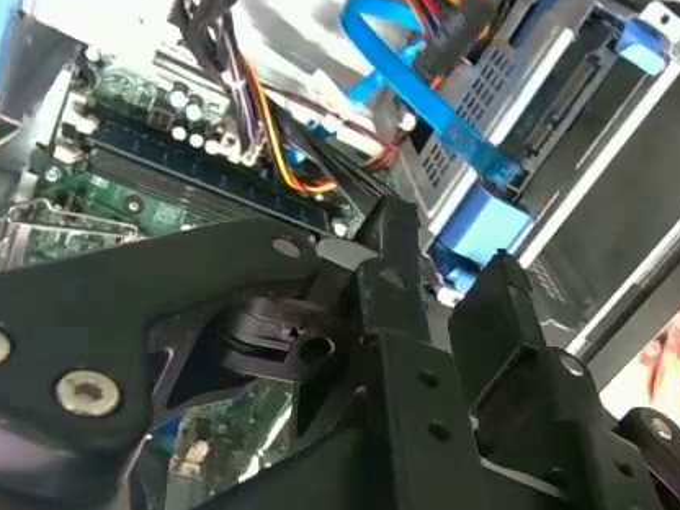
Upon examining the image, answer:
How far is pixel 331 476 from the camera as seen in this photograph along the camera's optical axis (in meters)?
0.075

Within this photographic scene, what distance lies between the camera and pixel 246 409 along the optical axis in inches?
17.39

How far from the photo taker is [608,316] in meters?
0.260

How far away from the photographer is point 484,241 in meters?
0.247

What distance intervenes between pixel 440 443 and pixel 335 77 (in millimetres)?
317

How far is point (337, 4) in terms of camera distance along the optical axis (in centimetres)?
34.9

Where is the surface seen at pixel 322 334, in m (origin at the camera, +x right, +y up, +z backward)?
(-0.003, -0.014, -0.114)

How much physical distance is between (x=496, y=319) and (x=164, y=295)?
3.12 inches

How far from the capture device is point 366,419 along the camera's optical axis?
84mm

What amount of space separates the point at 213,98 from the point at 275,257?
25.9cm

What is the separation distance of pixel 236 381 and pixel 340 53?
0.935 ft

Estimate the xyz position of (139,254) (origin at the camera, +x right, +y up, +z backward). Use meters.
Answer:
(-0.028, 0.000, -0.095)

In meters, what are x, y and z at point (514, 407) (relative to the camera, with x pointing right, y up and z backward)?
(0.033, -0.029, -0.119)

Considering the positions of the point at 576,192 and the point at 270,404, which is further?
the point at 270,404

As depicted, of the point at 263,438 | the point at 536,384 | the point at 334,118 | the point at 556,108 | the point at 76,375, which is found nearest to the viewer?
the point at 76,375

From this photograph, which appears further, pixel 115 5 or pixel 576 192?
pixel 576 192

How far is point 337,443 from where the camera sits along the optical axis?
80 mm

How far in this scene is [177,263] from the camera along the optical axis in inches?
3.77

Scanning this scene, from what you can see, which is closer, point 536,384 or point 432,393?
point 432,393

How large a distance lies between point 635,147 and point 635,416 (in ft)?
0.742

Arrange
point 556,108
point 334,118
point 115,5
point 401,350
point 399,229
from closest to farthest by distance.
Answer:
point 401,350 → point 399,229 → point 115,5 → point 556,108 → point 334,118

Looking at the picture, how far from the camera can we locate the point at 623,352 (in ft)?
0.869
